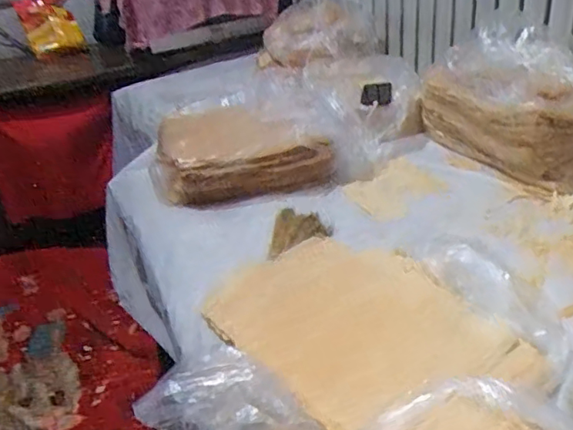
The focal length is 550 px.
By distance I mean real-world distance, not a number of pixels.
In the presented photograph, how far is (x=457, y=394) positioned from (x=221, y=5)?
201.3 cm

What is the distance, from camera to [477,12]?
5.316 ft

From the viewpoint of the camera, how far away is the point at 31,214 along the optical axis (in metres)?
2.000

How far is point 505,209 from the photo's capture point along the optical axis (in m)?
1.079

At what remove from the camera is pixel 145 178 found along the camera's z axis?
1.276 m

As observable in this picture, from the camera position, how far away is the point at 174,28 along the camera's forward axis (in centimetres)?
212.5

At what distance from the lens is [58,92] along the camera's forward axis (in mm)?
1792

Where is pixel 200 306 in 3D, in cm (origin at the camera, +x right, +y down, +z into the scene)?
(-14.2, 15.1, 90.1)

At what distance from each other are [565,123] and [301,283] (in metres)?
0.622

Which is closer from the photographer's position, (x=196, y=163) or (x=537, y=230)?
(x=537, y=230)

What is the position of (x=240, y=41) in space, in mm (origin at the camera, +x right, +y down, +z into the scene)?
(-191, -722, 2276)

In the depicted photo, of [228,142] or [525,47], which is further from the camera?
[525,47]

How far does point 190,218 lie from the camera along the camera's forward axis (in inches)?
45.58

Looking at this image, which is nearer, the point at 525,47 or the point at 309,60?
the point at 525,47

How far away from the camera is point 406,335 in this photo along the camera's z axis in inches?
30.75

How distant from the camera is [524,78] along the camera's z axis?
113.8 centimetres

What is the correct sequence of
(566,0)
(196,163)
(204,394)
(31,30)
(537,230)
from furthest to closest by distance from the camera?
1. (31,30)
2. (566,0)
3. (196,163)
4. (537,230)
5. (204,394)

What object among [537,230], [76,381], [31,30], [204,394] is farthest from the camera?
[31,30]

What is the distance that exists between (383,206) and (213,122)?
1.452 ft

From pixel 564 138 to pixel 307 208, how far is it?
53.1 centimetres

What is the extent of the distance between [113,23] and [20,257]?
0.987m

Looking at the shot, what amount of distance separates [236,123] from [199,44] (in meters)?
1.089

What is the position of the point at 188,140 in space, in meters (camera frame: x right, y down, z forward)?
(-0.210, -0.159, 1.166)
